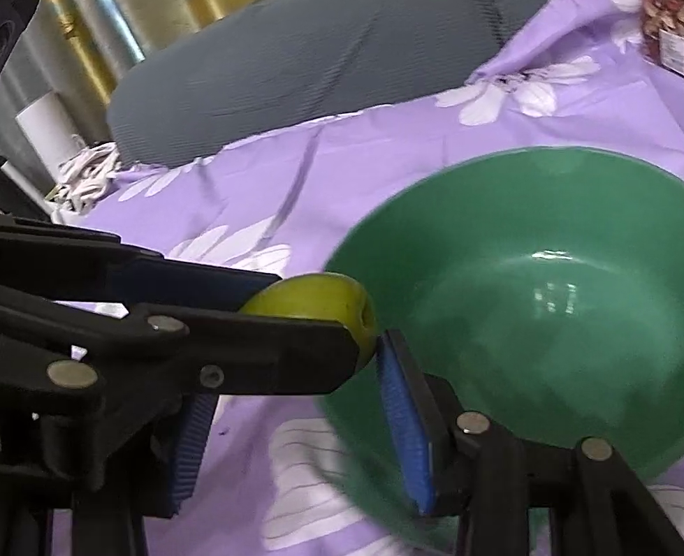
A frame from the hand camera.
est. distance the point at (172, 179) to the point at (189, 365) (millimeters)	646
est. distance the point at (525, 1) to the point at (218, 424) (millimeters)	608
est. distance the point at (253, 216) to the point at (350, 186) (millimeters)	107
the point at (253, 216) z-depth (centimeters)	44
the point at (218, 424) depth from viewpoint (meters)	0.27
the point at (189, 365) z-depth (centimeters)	7
